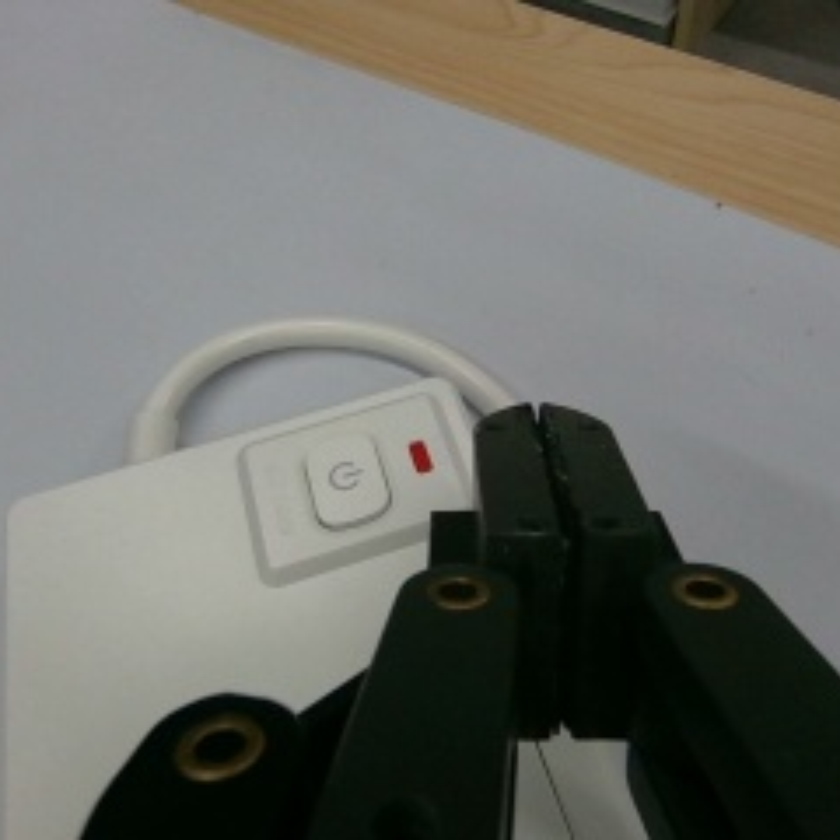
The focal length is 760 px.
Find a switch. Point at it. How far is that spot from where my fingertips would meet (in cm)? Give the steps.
Where the fingertips would meet: at (531, 463), depth ≈ 11.2 cm
Switch: at (344, 474), depth ≈ 13.3 cm
Ahead = object depth − fingertip depth = 13.3 − 11.2 = 2.1 cm
Right of the fingertips ≈ -3.1 cm
Down from the fingertips ≈ 0.3 cm
Distance = √(ahead² + right² + down²) = √(2.1² + (-3.1)² + 0.3²) = 3.8 cm
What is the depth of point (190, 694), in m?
0.12
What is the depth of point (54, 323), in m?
0.19
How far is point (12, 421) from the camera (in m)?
0.18
